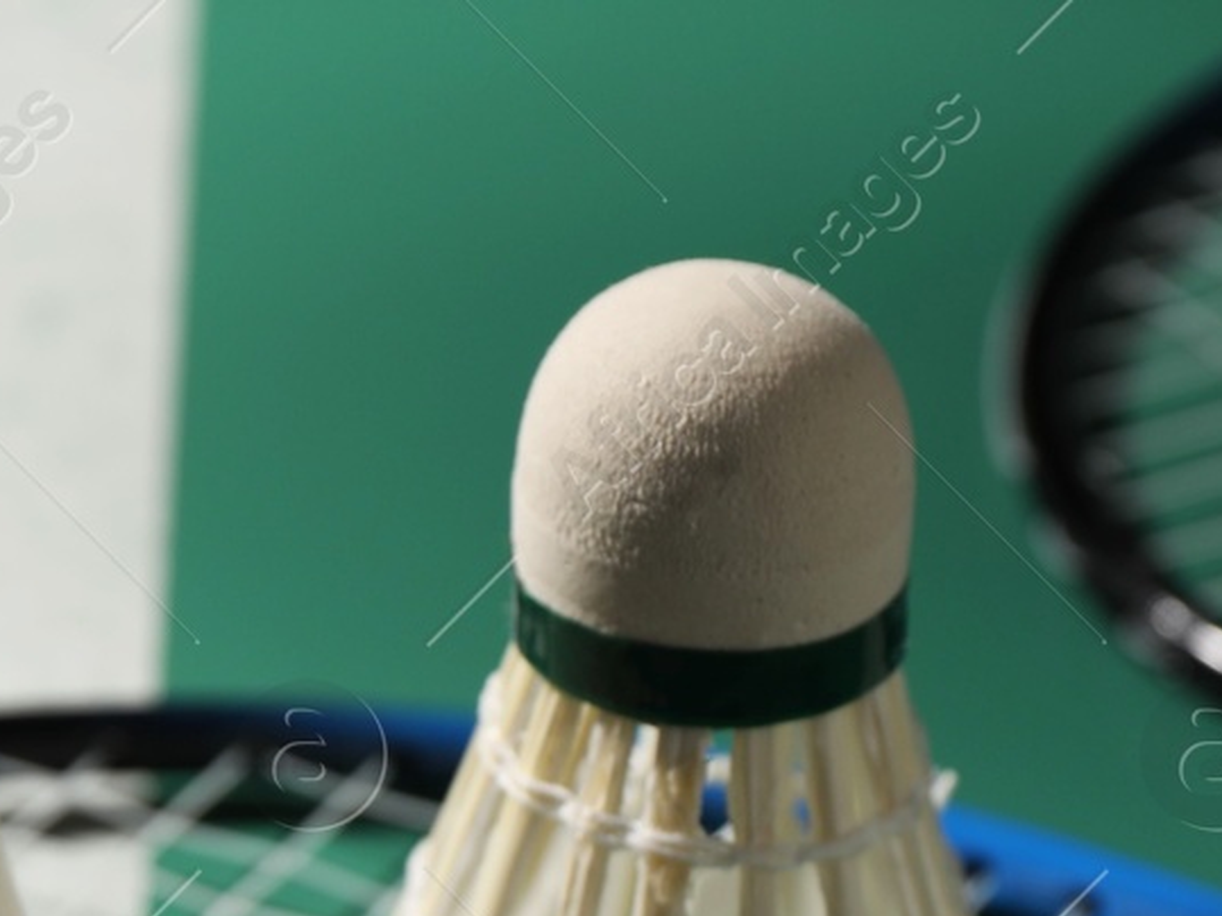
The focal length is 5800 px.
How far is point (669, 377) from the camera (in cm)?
36.5
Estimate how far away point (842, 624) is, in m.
0.375
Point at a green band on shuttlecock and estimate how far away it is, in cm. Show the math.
Location: (708, 669)
Endpoints: (527, 658), (901, 669)
Span in pixels = sqrt((901 - 527)**2 + (669 - 658)**2) = 374 px
True span ~ 2.4 cm
Distance = focal length * true span / span in pixels = 5800 * 2.4 / 374 = 37.2 cm
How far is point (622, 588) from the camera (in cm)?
37.1
